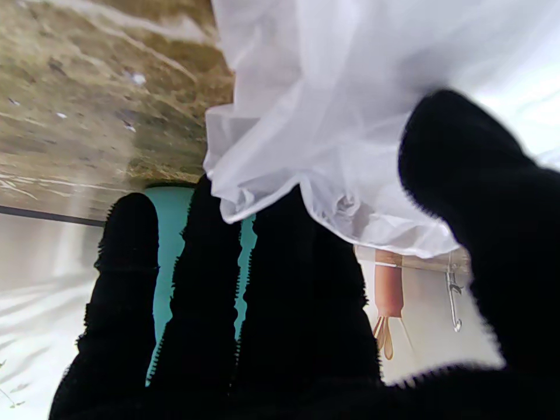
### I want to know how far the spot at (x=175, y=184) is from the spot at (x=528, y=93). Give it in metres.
Roughly 0.166 metres.

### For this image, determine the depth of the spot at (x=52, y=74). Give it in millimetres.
Roughly 85 millimetres.

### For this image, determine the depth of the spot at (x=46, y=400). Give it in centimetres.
Roughly 41.2 centimetres.

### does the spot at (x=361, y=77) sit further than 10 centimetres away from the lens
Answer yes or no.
No.

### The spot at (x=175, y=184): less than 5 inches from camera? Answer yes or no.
No.

